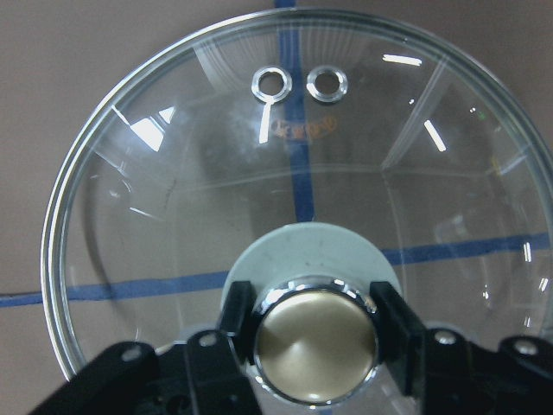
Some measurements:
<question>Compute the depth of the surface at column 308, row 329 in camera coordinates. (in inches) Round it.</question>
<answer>Somewhere near 5 inches.</answer>
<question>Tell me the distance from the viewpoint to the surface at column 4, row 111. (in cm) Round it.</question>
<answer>That's 19 centimeters.</answer>
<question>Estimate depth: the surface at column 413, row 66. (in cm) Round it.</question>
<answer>I'd say 19 centimeters.</answer>
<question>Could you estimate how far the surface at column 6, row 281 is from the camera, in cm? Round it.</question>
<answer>Estimated at 22 centimeters.</answer>
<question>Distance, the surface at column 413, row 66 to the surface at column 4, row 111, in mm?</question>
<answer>Just about 196 millimeters.</answer>
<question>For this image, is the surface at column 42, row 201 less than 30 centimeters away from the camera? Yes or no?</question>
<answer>Yes</answer>
